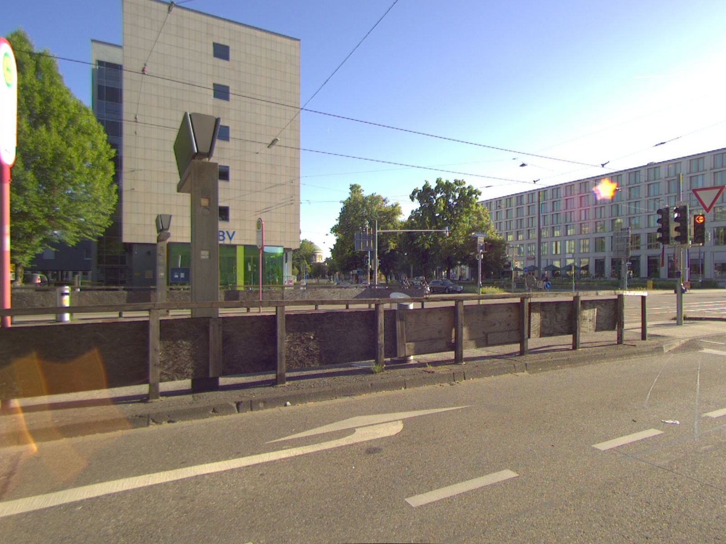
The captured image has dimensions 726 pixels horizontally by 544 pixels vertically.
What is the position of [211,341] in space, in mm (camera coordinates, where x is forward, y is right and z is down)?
(5379, -1767, 788)

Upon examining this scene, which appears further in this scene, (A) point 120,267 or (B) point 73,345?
(A) point 120,267

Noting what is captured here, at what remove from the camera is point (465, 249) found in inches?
2407

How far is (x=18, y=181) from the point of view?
2368cm

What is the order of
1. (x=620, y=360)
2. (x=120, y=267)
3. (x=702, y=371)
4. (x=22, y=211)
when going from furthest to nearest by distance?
(x=120, y=267), (x=22, y=211), (x=620, y=360), (x=702, y=371)

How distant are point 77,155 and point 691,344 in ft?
98.4

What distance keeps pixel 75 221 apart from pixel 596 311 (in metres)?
29.6

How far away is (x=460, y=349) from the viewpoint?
25.9ft

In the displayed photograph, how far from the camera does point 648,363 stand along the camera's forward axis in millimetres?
7248

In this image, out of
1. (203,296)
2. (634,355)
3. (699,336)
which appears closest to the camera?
(203,296)

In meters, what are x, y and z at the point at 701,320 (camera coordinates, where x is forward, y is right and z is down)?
(13.17, 10.49, 1.44)

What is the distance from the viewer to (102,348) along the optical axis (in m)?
4.91

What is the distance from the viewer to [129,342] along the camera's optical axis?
5025 millimetres

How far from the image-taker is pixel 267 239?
4047 centimetres

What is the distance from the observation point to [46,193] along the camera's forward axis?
2651cm

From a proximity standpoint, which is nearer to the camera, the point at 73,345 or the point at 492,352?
the point at 73,345

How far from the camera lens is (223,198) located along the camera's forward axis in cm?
3883

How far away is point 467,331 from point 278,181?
118ft

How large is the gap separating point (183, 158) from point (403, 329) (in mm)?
3701

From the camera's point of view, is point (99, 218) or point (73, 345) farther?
point (99, 218)

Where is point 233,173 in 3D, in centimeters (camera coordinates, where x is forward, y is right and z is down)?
(3921, -1106, -809)

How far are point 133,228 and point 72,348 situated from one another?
113 feet

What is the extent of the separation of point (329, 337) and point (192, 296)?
1787 mm
